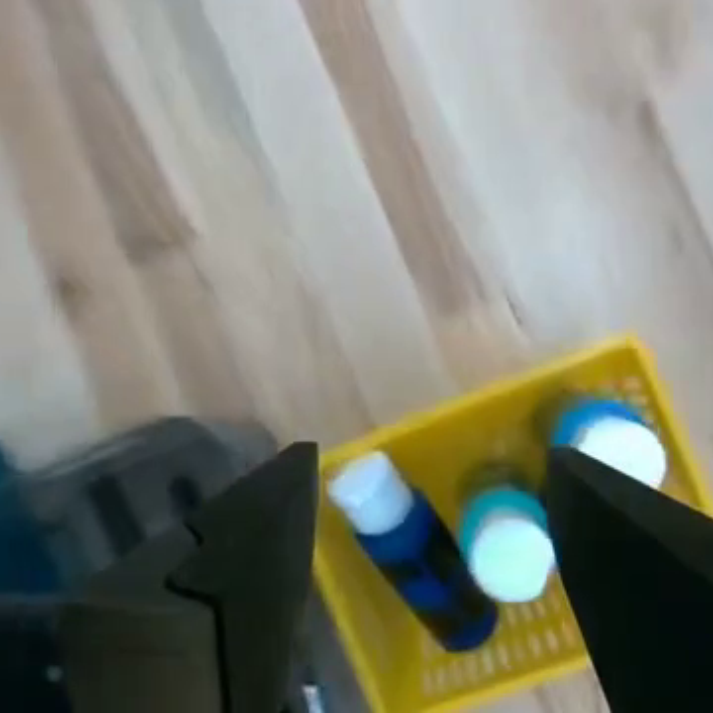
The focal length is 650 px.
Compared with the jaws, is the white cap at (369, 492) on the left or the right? left
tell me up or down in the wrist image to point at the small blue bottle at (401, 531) down
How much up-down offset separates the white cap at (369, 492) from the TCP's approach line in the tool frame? down 7.8cm
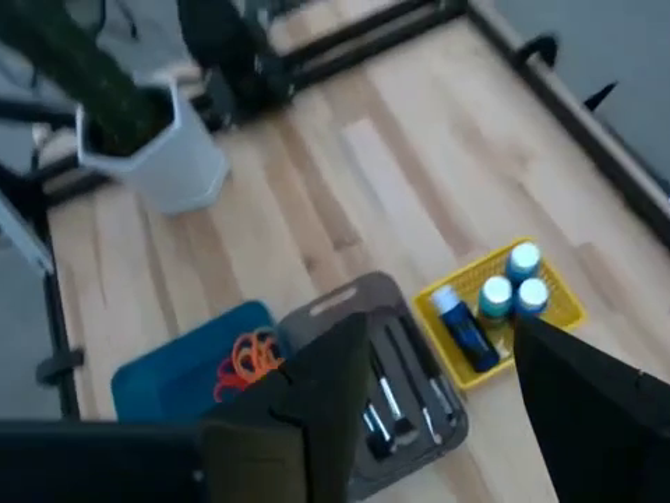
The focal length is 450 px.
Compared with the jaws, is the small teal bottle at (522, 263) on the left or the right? right
